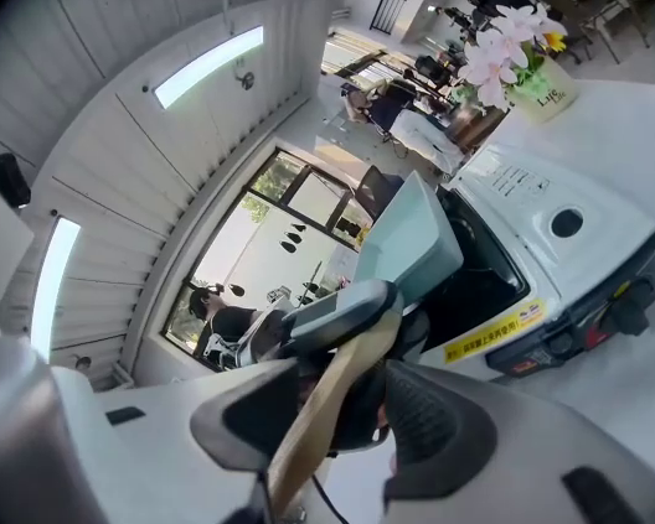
1. Determine the distance from the point at (305, 154) to the point at (459, 117). Report lengths in metres.
2.53 meters.
2. From the camera, how far is the point at (362, 188) (metres)?
1.83 meters.
3. How far into the scene is the point at (439, 160), counting from the camera (metres)?
1.91 meters.
4. Which is closer to where the photo was taken from, the point at (310, 126) or the point at (496, 221)?
The point at (496, 221).
5. How far are the point at (241, 288) and the point at (362, 188) from each other (metres)?
2.19 meters.
6. Let me know the depth of the point at (241, 288). Report lengths in metres.
2.70 meters.
7. How far back from the lens is the point at (459, 117) (metres)?
2.08 meters.
8. Let me know the depth of the point at (305, 154). Report lengths in metres.
2.90 meters.
